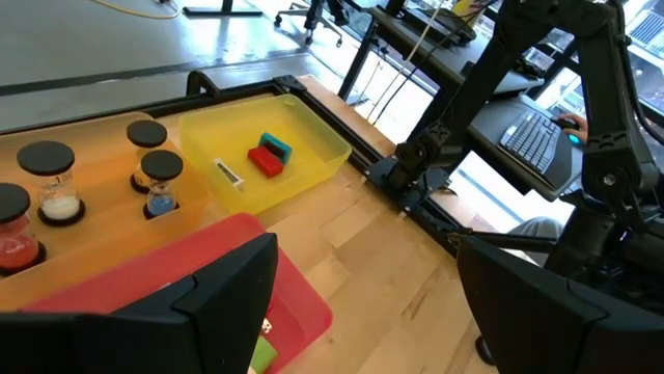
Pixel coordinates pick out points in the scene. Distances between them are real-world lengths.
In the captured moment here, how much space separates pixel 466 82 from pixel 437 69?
1.484 feet

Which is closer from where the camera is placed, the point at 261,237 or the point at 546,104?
the point at 261,237

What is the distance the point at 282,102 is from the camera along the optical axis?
69.0 centimetres

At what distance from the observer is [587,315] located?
59 millimetres

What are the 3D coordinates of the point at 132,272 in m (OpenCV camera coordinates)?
(-0.222, 0.090, 0.364)

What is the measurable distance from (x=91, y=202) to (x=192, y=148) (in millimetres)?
152

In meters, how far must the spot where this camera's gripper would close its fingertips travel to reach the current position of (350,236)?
0.47

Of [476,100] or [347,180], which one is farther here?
[347,180]

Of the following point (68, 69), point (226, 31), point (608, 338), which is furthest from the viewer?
point (226, 31)

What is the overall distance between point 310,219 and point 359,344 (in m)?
0.21

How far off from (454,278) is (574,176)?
1.943 ft

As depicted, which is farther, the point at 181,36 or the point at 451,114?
the point at 181,36

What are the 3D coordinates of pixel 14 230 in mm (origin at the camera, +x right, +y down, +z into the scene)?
(-310, 38, 321)

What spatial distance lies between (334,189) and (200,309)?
58.6cm

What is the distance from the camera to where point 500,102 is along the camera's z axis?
1.14 metres

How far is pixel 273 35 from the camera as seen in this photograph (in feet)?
9.79

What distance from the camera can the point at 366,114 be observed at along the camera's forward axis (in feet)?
8.86

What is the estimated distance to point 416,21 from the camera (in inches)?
42.27

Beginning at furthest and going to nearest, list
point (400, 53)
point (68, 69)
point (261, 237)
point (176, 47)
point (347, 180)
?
point (176, 47) → point (68, 69) → point (400, 53) → point (347, 180) → point (261, 237)

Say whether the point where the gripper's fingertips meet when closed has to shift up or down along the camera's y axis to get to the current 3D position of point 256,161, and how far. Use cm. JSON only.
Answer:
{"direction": "up", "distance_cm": 7.0}

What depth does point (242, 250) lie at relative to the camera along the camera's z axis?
9.0 cm

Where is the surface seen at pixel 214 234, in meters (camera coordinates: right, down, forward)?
(-0.154, 0.056, 0.427)

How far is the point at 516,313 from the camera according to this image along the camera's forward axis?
76 mm

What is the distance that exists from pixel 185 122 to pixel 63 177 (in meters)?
0.20

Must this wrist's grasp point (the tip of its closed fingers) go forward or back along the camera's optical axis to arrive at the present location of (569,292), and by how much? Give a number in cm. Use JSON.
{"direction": "back", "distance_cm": 4.2}

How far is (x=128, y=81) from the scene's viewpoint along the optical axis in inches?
73.70

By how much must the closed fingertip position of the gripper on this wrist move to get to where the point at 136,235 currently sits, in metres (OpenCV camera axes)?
(-0.243, 0.034, 0.281)
